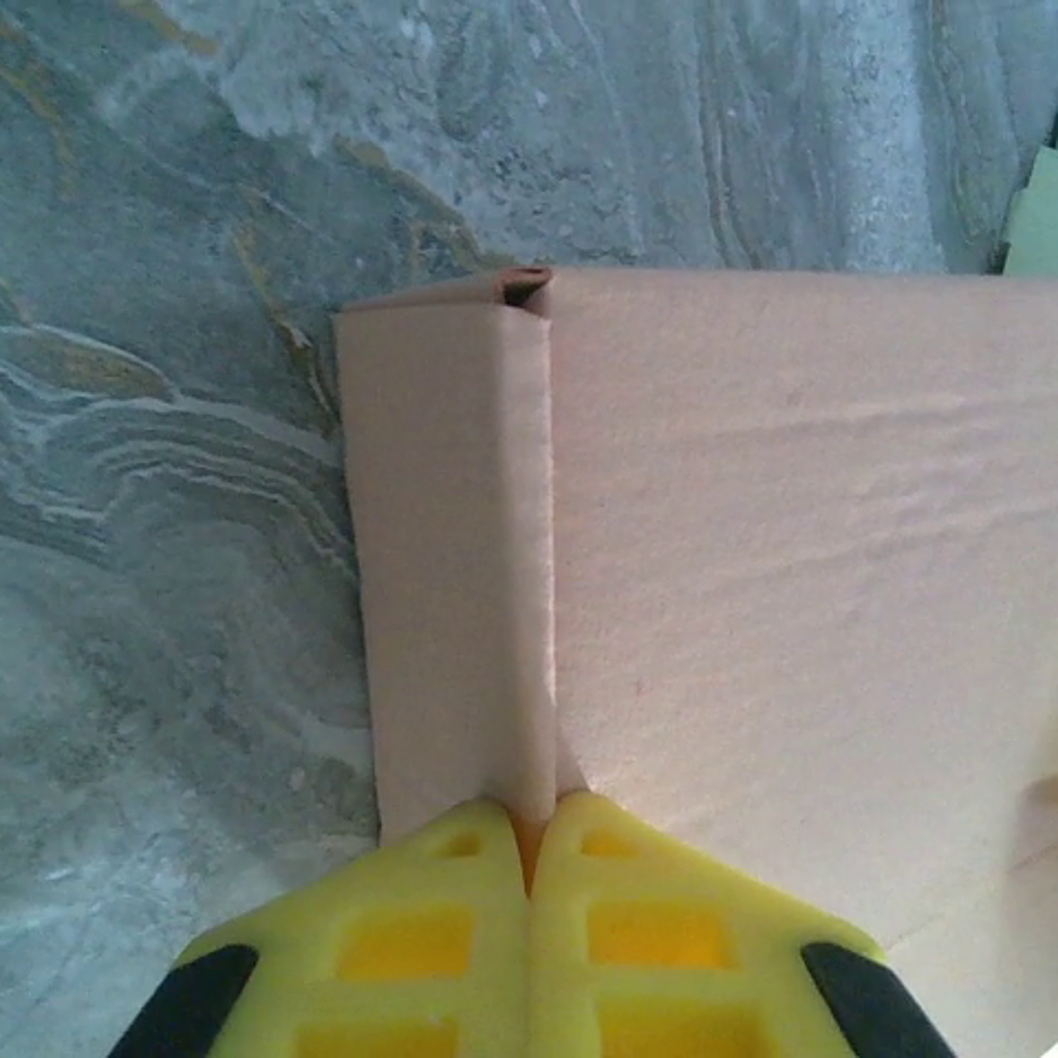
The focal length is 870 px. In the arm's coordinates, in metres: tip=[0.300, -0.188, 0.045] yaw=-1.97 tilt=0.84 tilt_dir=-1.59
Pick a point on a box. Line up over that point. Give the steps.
Box: pixel (829, 576)
Where the gripper would land: (388, 787)
Error right in the picture ≈ 0.046 m
Error up in the picture ≈ 0.026 m
Picture right, in the arm's axes = (cos(yaw), sin(yaw)) = (cos(-1.97), sin(-1.97)) = (-0.389, -0.921)
Picture up, in the arm's axes = (-sin(yaw), cos(yaw)) = (0.921, -0.389)
Move = error right × picture right + error up × picture up = 0.046 × (-0.389, -0.921) + 0.026 × (0.921, -0.389) = (0.006, -0.052) m
New position = tip + move = (0.300, -0.188) + (0.006, -0.052) = (0.306, -0.240) m
Distance to move = √(0.006² + (-0.052)²) = 0.052 m
Lined up to begin with (within 0.02 m)? 0.052 ≥ 0.02, so no
